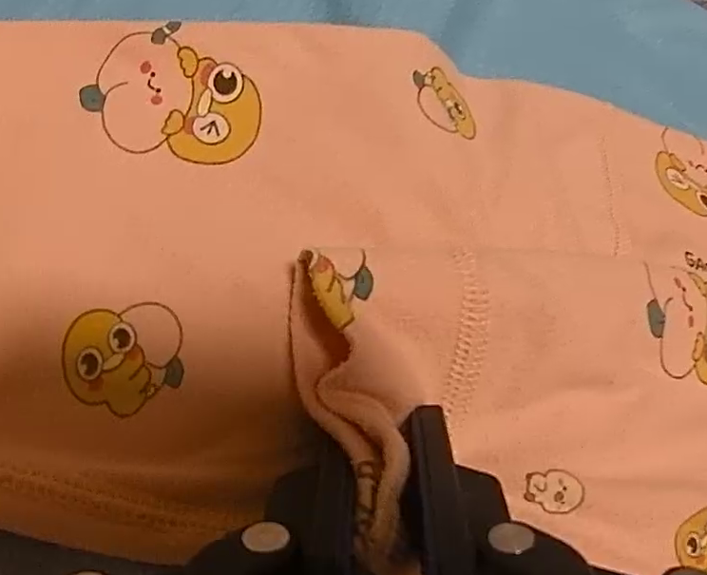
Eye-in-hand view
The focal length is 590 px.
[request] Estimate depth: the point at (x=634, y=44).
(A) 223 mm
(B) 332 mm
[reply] A
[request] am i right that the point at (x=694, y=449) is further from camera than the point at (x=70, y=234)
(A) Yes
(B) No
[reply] A
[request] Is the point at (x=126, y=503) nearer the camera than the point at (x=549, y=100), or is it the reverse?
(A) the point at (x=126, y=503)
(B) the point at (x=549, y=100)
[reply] A
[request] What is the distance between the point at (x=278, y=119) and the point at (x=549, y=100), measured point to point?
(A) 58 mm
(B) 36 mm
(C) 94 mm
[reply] C
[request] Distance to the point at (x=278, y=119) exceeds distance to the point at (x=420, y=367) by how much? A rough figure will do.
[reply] 21 mm.
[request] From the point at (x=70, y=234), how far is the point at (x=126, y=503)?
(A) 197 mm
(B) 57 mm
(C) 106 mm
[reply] B
